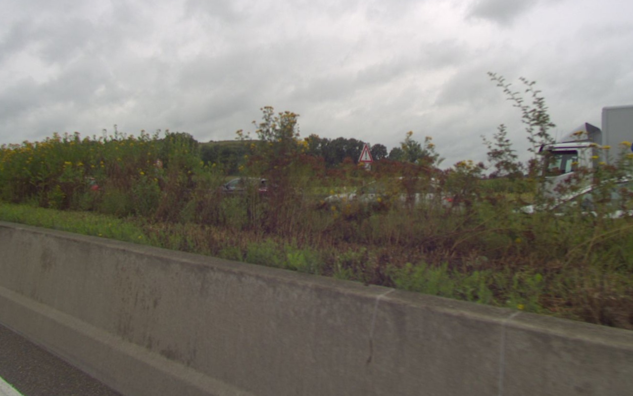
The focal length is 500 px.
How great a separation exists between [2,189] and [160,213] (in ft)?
19.9

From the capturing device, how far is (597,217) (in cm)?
332

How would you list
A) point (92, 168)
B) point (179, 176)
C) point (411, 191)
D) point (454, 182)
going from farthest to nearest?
point (92, 168) → point (179, 176) → point (411, 191) → point (454, 182)

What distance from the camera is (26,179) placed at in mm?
9848

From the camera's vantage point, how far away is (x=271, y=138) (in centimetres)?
525

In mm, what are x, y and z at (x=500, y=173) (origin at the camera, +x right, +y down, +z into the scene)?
(1344, -173, 3647)

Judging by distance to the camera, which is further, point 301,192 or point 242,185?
point 242,185

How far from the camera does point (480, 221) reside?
3.75 metres

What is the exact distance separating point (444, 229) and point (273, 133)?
2.00 metres

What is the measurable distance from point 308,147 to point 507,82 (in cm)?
186

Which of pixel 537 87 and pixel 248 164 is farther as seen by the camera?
pixel 248 164

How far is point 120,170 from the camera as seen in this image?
8.66 meters

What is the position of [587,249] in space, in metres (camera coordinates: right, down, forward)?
(1.68, 0.31, 3.13)

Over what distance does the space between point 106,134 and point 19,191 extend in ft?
12.1

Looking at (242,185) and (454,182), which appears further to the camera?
(242,185)

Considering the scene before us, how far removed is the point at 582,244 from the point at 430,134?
53.6 inches

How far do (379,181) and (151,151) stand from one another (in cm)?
397

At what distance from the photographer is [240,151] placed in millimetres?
5760

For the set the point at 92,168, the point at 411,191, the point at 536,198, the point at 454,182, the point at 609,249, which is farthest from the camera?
the point at 92,168

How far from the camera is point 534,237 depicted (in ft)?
11.1

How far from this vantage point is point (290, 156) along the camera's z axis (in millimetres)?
5039

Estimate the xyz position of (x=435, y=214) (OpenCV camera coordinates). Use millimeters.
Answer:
(948, 124, 4031)

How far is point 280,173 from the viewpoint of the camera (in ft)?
17.0
